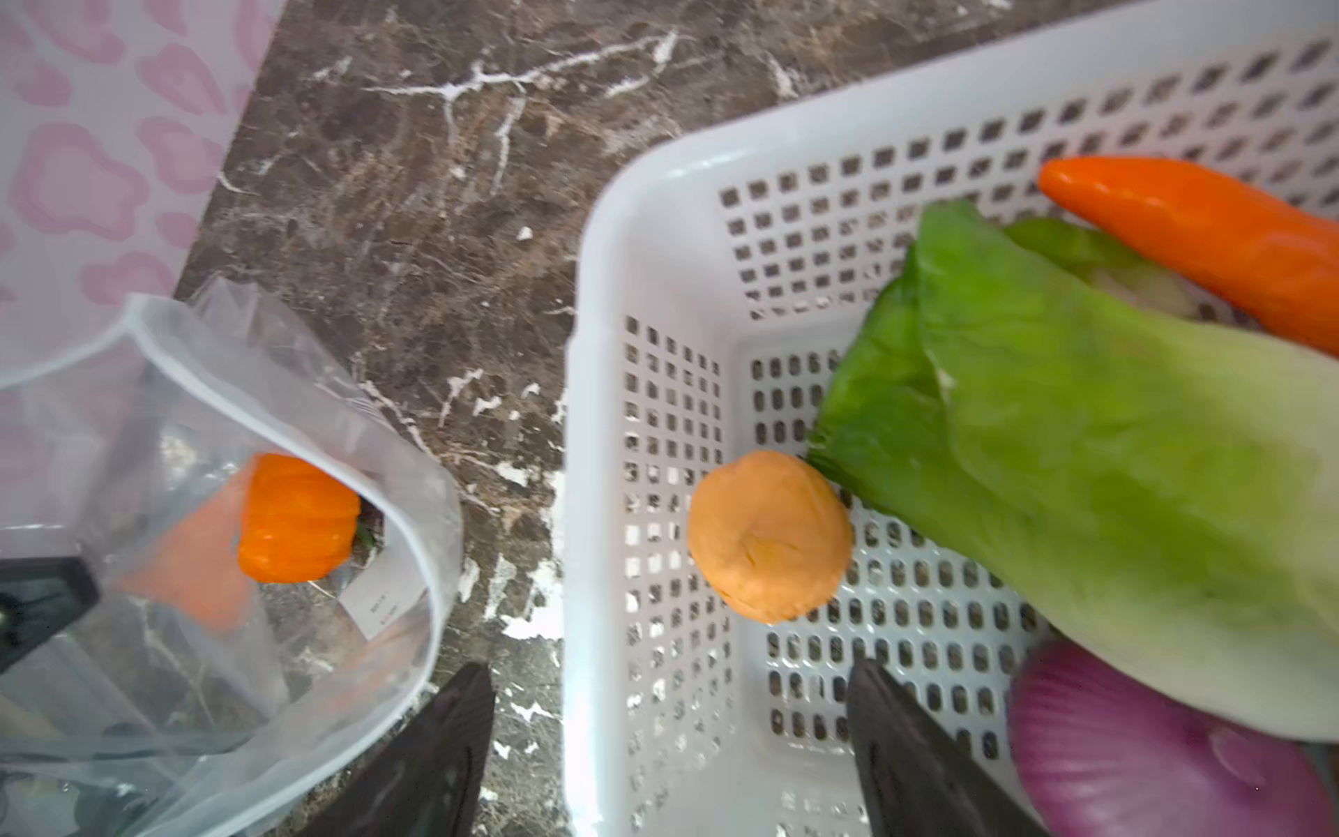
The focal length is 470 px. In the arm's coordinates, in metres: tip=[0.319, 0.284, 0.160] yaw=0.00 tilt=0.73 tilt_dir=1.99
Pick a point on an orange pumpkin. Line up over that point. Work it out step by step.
Orange pumpkin: pixel (300, 521)
Going straight down, the gripper lands at: (737, 610)
Gap right in the image ≈ -0.253 m
Gap up in the image ≈ 0.029 m
Image right, in the arm's axes = (cos(yaw), sin(yaw)) = (cos(0.00), sin(0.00)) = (1.000, 0.000)
Image up, in the arm's axes = (-sin(yaw), cos(yaw)) = (0.000, 1.000)
Move = gap right · image right + gap up · image up = -0.253 · (1.000, 0.000) + 0.029 · (0.000, 1.000) = (-0.253, 0.029) m
Goal = tip + move = (0.319, 0.284) + (-0.253, 0.029) = (0.066, 0.313) m
Length of the move = √((-0.253)² + 0.029²) = 0.255 m
Lined up before moving (within 0.02 m)? 0.255 ≥ 0.02, so no
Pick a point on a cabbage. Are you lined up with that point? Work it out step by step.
Cabbage: pixel (1109, 446)
Going straight down, the gripper lands at: (737, 610)
Gap right in the image ≈ 0.097 m
Gap up in the image ≈ 0.047 m
Image right, in the arm's axes = (cos(yaw), sin(yaw)) = (cos(0.00), sin(0.00)) = (1.000, 0.000)
Image up, in the arm's axes = (-sin(yaw), cos(yaw)) = (0.000, 1.000)
Move = gap right · image right + gap up · image up = 0.097 · (1.000, 0.000) + 0.047 · (0.000, 1.000) = (0.097, 0.047) m
Goal = tip + move = (0.319, 0.284) + (0.097, 0.047) = (0.416, 0.331) m
Length of the move = √(0.097² + 0.047²) = 0.108 m
Lined up (within 0.02 m)? 0.108 ≥ 0.02, so no
